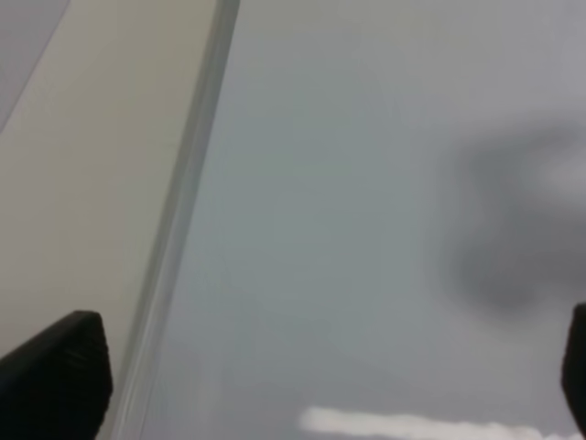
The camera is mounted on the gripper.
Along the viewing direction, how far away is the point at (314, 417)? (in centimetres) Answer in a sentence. The z-distance from the camera to the point at (314, 417) is 36.3 centimeters.
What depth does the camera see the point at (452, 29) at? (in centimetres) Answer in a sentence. Looking through the camera, the point at (452, 29) is about 51.0 centimeters away.
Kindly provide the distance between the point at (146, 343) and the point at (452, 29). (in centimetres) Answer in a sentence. As the crow flies, the point at (146, 343) to the point at (452, 29) is 37.8 centimeters.
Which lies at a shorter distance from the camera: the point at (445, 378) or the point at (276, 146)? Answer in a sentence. Looking at the point at (445, 378) and the point at (276, 146), the camera sits closer to the point at (445, 378).
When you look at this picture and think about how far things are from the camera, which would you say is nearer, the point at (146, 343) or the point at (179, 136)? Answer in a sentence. Weighing the point at (146, 343) against the point at (179, 136) for camera distance, the nearer is the point at (146, 343).
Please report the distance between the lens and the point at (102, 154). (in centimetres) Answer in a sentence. The point at (102, 154) has a depth from the camera of 47.5 centimeters.
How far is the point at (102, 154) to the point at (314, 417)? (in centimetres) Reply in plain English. Straight-line distance, the point at (102, 154) to the point at (314, 417): 28.0 centimeters.
